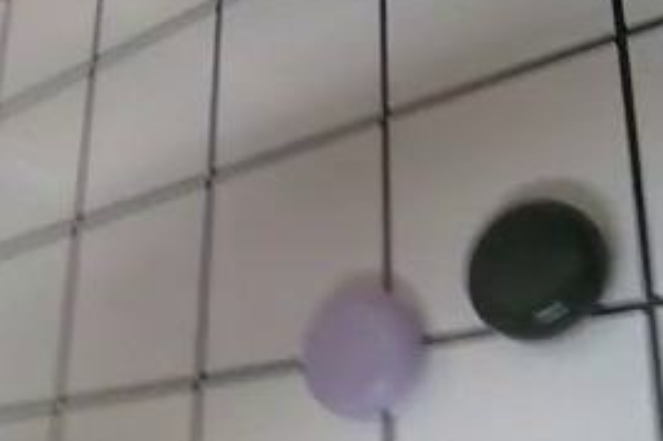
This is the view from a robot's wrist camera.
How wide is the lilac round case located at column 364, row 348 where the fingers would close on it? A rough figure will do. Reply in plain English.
My estimate is 2 inches.
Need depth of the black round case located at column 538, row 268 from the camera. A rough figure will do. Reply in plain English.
The camera is 13 inches from the black round case located at column 538, row 268.
